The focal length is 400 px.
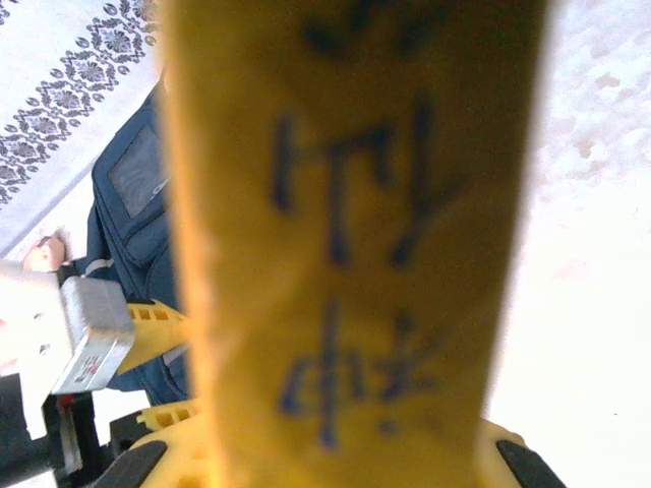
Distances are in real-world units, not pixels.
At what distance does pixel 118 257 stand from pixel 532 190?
392mm

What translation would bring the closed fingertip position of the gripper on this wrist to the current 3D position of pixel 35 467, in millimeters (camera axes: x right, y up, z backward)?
(-147, -75, -106)

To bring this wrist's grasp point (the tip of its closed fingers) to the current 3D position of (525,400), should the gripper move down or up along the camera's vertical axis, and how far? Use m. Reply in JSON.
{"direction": "down", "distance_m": 0.060}

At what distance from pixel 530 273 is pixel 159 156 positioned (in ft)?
1.19

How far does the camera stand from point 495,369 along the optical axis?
0.858 ft

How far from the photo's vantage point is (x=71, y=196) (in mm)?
635

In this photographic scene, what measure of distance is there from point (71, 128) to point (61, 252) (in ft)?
0.61

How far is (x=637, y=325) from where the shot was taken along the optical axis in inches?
9.01

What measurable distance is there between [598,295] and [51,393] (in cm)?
30.2

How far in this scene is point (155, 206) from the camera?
40.7 centimetres

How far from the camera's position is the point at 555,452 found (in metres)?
0.23

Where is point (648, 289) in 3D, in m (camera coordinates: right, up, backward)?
(0.188, -0.024, -0.230)

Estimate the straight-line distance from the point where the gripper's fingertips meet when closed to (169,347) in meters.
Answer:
0.23

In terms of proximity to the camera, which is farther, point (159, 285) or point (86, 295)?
point (159, 285)

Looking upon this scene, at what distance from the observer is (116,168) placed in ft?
1.45

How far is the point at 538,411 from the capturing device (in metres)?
0.24

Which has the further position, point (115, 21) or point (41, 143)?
point (41, 143)

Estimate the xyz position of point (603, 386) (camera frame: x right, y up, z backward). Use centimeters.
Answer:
(16.2, -8.1, -23.0)

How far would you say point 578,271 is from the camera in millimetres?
250

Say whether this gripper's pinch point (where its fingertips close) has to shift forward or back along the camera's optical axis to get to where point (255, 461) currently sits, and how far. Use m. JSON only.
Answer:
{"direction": "back", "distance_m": 0.034}

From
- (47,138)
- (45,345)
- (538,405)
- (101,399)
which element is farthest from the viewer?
(47,138)

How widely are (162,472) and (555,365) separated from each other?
25.4 cm

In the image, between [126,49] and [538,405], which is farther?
[126,49]

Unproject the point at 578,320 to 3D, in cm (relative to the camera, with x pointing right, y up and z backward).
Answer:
(15.6, -4.5, -24.4)

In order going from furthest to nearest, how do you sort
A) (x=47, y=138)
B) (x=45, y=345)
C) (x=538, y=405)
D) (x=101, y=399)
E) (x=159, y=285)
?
(x=47, y=138) → (x=101, y=399) → (x=159, y=285) → (x=538, y=405) → (x=45, y=345)

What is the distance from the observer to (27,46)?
1.597 feet

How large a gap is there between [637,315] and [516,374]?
76mm
